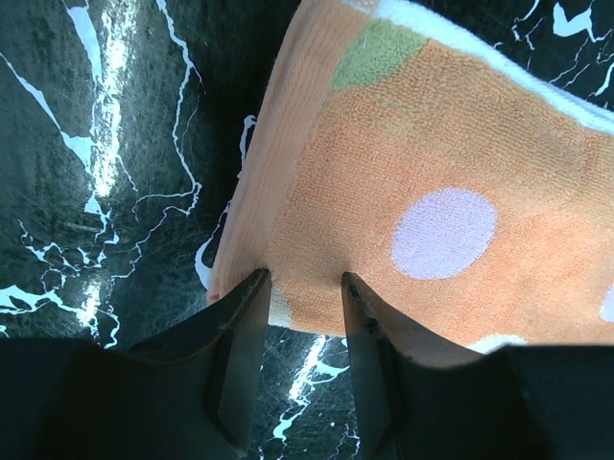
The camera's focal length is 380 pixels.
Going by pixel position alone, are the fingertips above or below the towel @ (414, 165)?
Below.
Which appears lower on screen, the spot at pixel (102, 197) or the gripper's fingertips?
The gripper's fingertips.
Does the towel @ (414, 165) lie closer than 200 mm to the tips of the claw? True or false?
True.
